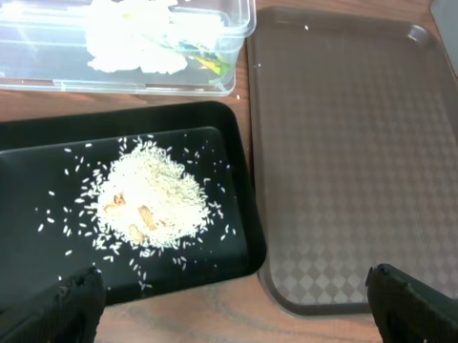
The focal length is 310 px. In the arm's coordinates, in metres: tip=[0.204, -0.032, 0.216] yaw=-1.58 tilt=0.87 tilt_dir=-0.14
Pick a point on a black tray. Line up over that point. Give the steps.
Black tray: pixel (4, 261)
Where the gripper would land: (195, 295)
Gap right in the image ≈ -0.179 m
Gap up in the image ≈ 0.026 m
Image right, in the arm's axes = (cos(yaw), sin(yaw)) = (cos(-1.58), sin(-1.58)) = (-0.009, -1.000)
Image up, in the arm's axes = (-sin(yaw), cos(yaw)) = (1.000, -0.009)
Move = gap right * image right + gap up * image up = -0.179 * (-0.009, -1.000) + 0.026 * (1.000, -0.009) = (0.028, 0.179) m
Target = tip + move = (0.204, -0.032) + (0.028, 0.179) = (0.232, 0.147) m
Length of the move = sqrt(0.028^2 + 0.179^2) = 0.181 m
Lined up before moving (within 0.02 m)? 0.181 >= 0.02, so no
